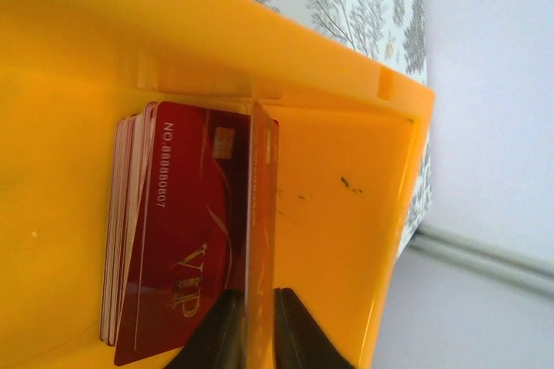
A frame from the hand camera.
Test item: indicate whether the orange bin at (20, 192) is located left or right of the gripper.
Left
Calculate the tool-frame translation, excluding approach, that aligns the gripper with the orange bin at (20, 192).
Left 7.2 cm, up 2.8 cm
